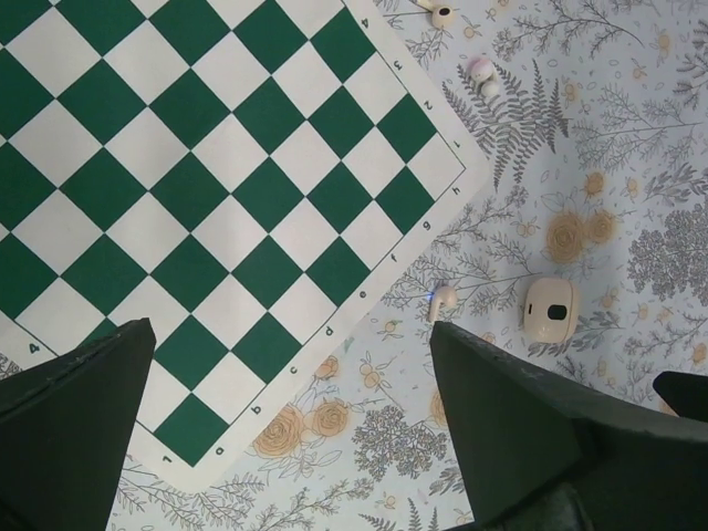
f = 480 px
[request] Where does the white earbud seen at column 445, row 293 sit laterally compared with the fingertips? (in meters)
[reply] Right: 0.116 m.
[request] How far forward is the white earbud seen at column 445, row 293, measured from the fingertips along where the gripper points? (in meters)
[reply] 0.139 m.
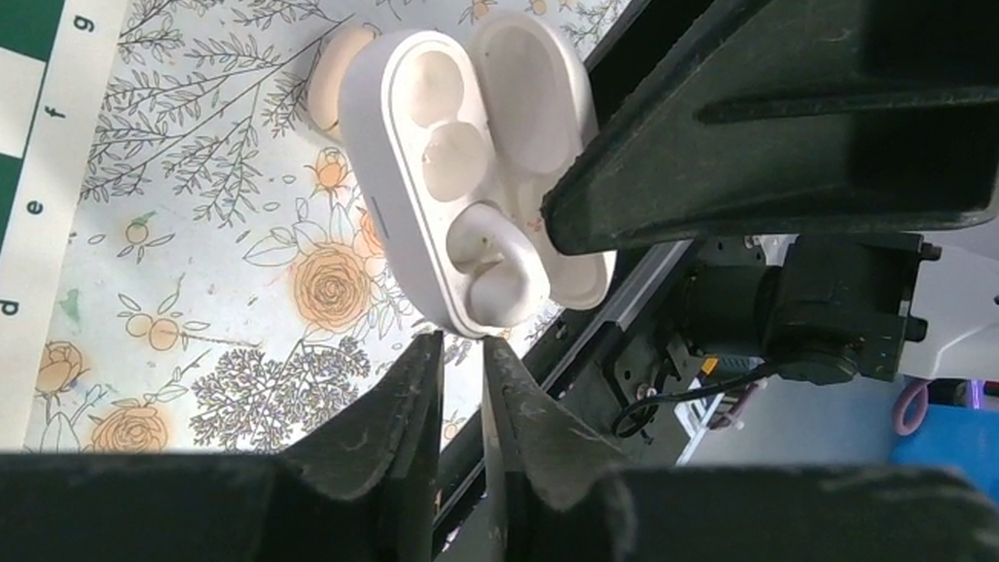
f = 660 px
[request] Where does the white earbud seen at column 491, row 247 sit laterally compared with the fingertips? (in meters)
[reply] Right: 0.007 m.
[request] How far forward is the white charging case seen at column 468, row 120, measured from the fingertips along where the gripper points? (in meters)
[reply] 0.020 m.
